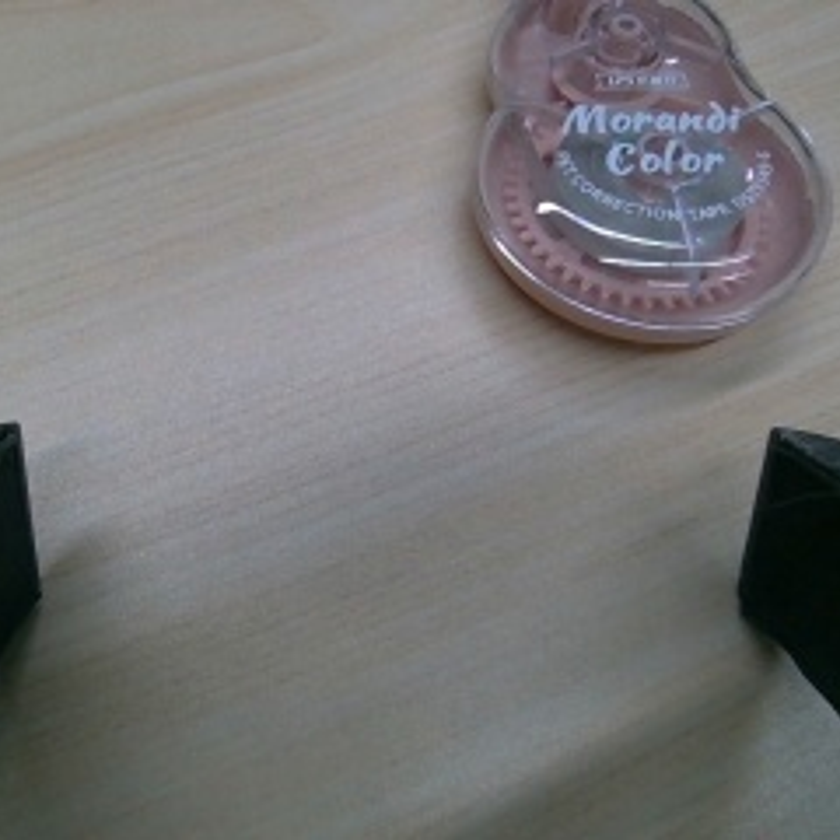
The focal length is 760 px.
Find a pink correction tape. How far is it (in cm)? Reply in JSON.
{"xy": [652, 211], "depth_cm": 10.8}
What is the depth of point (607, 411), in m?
0.11
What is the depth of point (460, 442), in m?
0.11
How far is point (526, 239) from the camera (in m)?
0.12
